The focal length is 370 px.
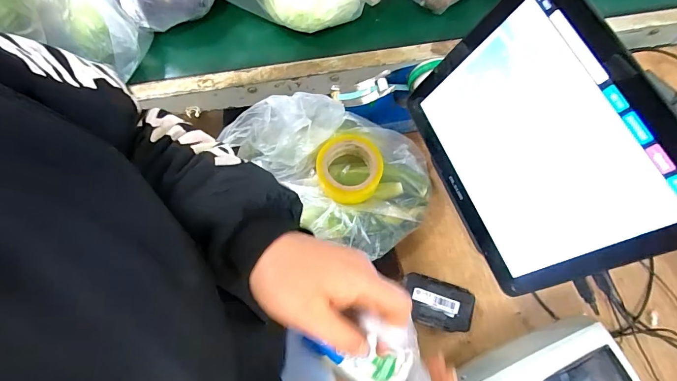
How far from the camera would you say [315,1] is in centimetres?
75.1

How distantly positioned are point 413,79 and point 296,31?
1.021 feet

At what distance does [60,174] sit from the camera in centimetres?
21.6

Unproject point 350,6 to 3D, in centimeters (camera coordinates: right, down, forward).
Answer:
(2.4, -38.3, 77.9)

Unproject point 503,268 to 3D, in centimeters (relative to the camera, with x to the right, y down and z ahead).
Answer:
(23.6, 11.2, 53.8)

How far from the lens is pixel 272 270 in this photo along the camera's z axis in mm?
276

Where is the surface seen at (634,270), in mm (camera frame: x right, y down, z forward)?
(524, 142, 661)

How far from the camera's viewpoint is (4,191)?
19.1 cm

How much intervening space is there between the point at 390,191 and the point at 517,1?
1.087 feet

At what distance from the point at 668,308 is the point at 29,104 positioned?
90.3 cm

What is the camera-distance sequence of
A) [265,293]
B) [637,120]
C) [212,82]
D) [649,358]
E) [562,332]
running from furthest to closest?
[212,82] → [649,358] → [562,332] → [637,120] → [265,293]

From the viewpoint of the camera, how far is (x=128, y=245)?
0.234 metres

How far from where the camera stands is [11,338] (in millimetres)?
172

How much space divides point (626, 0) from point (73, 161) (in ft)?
3.863

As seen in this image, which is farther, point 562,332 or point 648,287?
point 648,287

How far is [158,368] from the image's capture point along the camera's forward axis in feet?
0.720

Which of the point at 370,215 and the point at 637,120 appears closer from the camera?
the point at 637,120

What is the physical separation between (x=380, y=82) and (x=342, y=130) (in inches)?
4.40

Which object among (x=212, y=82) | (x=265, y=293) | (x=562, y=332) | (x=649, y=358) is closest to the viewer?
(x=265, y=293)

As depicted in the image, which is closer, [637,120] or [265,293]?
[265,293]

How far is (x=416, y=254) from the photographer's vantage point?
26.56 inches

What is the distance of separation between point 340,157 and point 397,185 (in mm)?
112

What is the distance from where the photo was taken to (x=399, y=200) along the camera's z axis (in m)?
0.650
